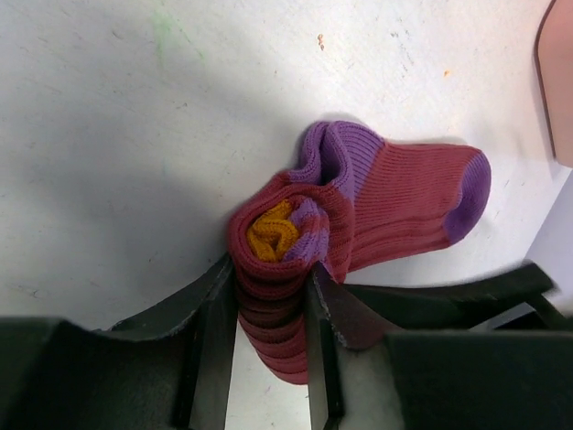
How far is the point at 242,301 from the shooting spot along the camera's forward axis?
0.459ft

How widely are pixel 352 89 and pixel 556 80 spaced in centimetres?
24.4

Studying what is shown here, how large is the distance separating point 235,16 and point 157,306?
9.2 cm

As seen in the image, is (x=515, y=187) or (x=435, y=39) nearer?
(x=435, y=39)

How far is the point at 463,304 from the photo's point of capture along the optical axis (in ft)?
0.61

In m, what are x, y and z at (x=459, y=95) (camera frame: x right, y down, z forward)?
(0.111, -0.077, 0.229)

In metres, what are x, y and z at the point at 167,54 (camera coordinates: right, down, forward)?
(-0.035, -0.047, 0.105)

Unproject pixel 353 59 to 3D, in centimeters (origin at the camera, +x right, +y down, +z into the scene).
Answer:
(2.9, -6.8, 15.6)

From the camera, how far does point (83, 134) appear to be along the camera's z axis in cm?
9.9

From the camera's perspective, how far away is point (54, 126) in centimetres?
9.4

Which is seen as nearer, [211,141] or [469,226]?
[211,141]

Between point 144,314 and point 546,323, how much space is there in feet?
0.65

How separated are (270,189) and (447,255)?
241 millimetres

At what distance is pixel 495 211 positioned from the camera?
37.2 cm

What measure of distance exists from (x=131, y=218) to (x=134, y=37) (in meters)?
0.05

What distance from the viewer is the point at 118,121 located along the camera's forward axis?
10.3cm

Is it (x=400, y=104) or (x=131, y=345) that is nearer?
(x=131, y=345)

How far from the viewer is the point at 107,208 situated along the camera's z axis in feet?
0.36

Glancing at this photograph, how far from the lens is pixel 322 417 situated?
0.239 ft

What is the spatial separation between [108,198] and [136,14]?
53 mm

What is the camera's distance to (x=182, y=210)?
0.13 m

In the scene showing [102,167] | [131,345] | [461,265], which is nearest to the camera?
[131,345]

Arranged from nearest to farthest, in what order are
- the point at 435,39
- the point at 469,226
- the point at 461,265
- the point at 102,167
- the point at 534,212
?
1. the point at 102,167
2. the point at 435,39
3. the point at 469,226
4. the point at 461,265
5. the point at 534,212
